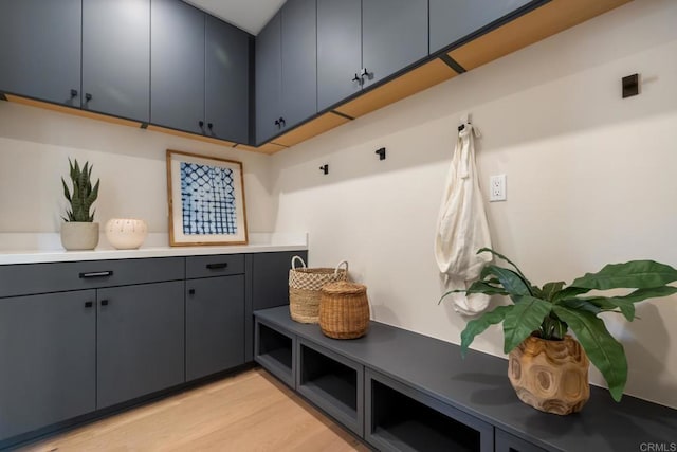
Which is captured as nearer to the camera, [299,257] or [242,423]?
[242,423]

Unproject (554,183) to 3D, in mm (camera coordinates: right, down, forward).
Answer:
(888, -174, 1228)

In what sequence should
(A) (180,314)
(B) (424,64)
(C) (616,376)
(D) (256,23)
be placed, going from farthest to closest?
(D) (256,23) → (A) (180,314) → (B) (424,64) → (C) (616,376)

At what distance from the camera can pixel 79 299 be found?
155 centimetres

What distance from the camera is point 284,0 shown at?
215 centimetres

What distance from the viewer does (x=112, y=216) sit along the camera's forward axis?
2.10 meters

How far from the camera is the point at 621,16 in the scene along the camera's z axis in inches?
42.6

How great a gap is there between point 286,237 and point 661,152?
7.72ft

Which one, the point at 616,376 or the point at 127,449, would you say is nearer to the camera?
the point at 616,376

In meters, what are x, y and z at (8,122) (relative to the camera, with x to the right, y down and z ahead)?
(-1.96, -0.62, 1.78)

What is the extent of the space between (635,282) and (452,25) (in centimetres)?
110

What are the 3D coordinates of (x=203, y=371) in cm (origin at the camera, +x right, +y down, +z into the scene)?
(-88, 94, 194)

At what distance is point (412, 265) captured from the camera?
67.9 inches

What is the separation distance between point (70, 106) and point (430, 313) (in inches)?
92.8

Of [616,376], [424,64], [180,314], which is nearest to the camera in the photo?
[616,376]

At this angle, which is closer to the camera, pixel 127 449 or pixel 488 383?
pixel 488 383

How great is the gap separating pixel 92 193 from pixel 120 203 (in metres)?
0.26

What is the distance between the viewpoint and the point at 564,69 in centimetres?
120

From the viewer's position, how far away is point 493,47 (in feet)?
4.19

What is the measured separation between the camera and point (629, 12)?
1064 millimetres

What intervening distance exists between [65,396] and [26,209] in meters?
1.13

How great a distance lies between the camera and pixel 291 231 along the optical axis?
268 centimetres

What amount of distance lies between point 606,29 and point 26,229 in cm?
304
